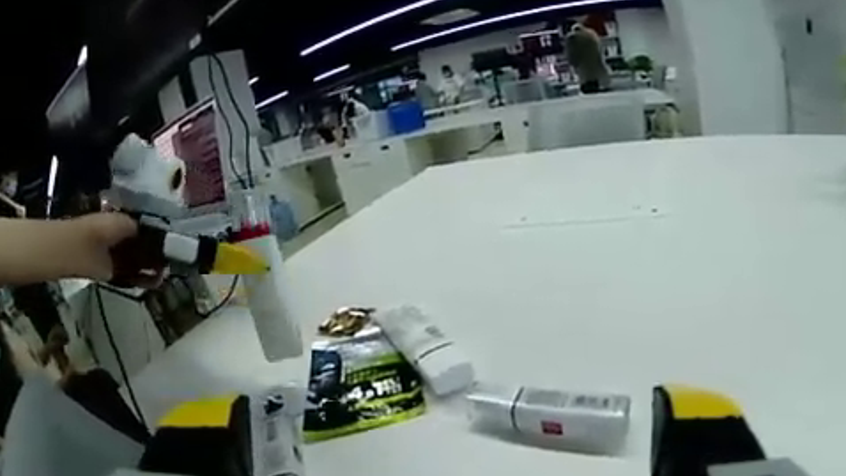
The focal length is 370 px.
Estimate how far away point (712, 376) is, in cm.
23.1
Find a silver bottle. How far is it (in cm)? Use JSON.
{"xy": [553, 414], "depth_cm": 22.6}
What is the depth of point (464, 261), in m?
0.552
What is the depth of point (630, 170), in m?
0.767
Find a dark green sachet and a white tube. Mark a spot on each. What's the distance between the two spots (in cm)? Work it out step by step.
Dark green sachet: pixel (358, 386), depth ≈ 33.2 cm
White tube: pixel (427, 347), depth ≈ 32.9 cm
Gap in the image plane ≈ 8.1 cm
Depth gap = 33.2 - 32.9 = 0.3 cm
Total distance = sqrt(gap in the image plane^2 + depth gap^2) = sqrt(8.1^2 + 0.3^2) = 8.1 cm
